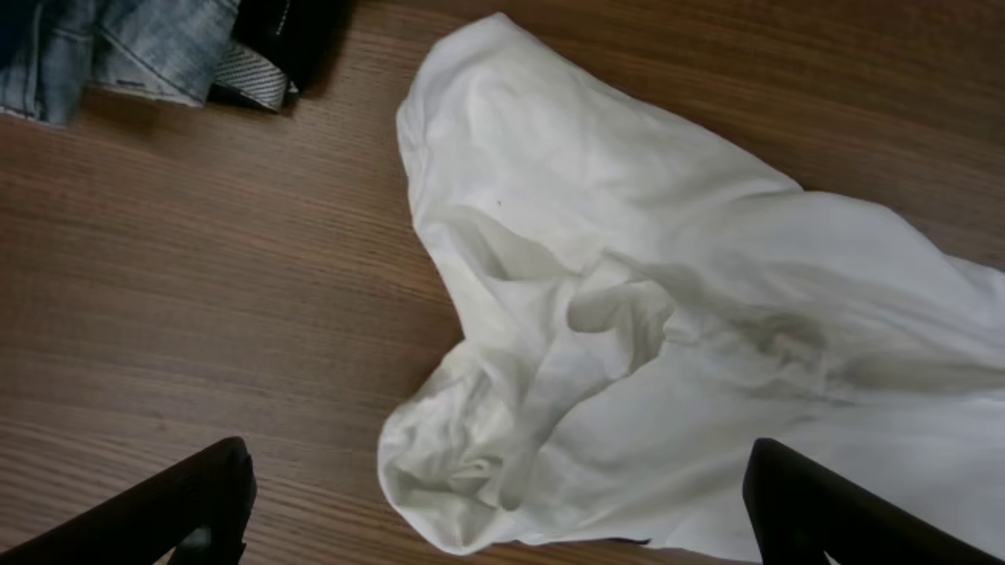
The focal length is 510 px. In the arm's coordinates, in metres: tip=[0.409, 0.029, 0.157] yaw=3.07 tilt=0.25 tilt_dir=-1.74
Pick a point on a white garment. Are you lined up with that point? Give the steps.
White garment: at (707, 308)
Going straight down, the gripper lands at: (493, 290)
Error right in the picture ≈ 0.104 m
Error up in the picture ≈ -0.009 m
Picture right, in the arm's axes = (cos(yaw), sin(yaw)) = (cos(3.07), sin(3.07)) = (-0.997, 0.072)
Picture up, in the arm's axes = (-sin(yaw), cos(yaw)) = (-0.072, -0.997)
Move = error right * picture right + error up * picture up = 0.104 * (-0.997, 0.072) + (-0.009) * (-0.072, -0.997) = (-0.103, 0.016) m
Target = tip + move = (0.409, 0.029) + (-0.103, 0.016) = (0.306, 0.045) m
Distance to move = sqrt((-0.103)^2 + 0.016^2) = 0.104 m
Lined up (within 0.02 m)? 0.104 >= 0.02, so no
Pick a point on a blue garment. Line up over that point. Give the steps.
Blue garment: at (142, 47)
Going straight down, the gripper lands at: (493, 290)
Error right in the picture ≈ -0.132 m
Error up in the picture ≈ 0.099 m
Picture right, in the arm's axes = (cos(yaw), sin(yaw)) = (cos(3.07), sin(3.07)) = (-0.997, 0.072)
Picture up, in the arm's axes = (-sin(yaw), cos(yaw)) = (-0.072, -0.997)
Move = error right * picture right + error up * picture up = -0.132 * (-0.997, 0.072) + 0.099 * (-0.072, -0.997) = (0.124, -0.108) m
Target = tip + move = (0.409, 0.029) + (0.124, -0.108) = (0.533, -0.079) m
Distance to move = sqrt(0.124^2 + (-0.108)^2) = 0.164 m
Lined up to begin with (within 0.02 m)? 0.164 >= 0.02, so no
